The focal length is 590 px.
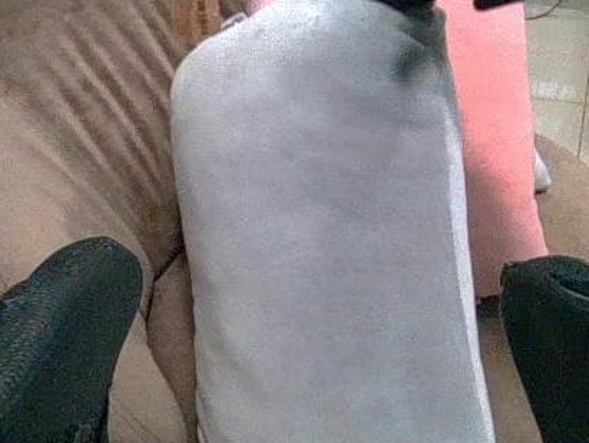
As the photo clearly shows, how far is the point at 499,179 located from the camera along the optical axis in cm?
53.9

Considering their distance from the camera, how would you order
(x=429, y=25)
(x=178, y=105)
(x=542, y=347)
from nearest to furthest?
(x=542, y=347)
(x=429, y=25)
(x=178, y=105)

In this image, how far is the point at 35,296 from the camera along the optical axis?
0.073m

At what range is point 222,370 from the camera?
17.19 inches

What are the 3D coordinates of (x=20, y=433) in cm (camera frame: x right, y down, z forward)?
(-2.9, 2.3, 6.1)

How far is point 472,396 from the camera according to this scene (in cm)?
37.7

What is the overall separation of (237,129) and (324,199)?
0.305 feet

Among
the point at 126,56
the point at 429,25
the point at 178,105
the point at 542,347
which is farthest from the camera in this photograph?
the point at 126,56

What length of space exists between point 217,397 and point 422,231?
19.6 centimetres

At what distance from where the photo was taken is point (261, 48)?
44.2 cm

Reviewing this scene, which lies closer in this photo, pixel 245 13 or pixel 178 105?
pixel 178 105

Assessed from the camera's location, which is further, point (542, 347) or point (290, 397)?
point (290, 397)

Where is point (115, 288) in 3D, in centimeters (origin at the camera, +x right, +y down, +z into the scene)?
(-2.7, 1.0, 8.8)

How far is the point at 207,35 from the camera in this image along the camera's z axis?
651 mm

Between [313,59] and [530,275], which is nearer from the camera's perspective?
[530,275]

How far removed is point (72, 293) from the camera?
7.5cm

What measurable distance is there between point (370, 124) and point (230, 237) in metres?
0.136

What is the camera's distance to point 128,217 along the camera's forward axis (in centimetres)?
56.7

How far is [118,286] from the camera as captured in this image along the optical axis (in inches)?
3.51

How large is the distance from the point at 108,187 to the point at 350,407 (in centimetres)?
30.9

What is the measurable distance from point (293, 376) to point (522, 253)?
270mm

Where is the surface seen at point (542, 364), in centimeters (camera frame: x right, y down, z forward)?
(3.7, 2.1, 8.9)

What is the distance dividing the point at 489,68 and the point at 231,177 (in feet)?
0.836
